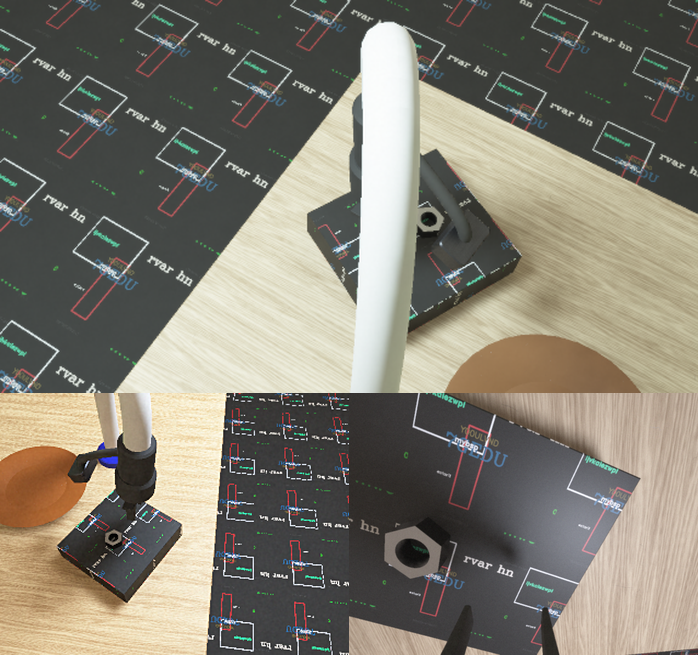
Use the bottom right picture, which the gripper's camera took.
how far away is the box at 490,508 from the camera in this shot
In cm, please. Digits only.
12.4

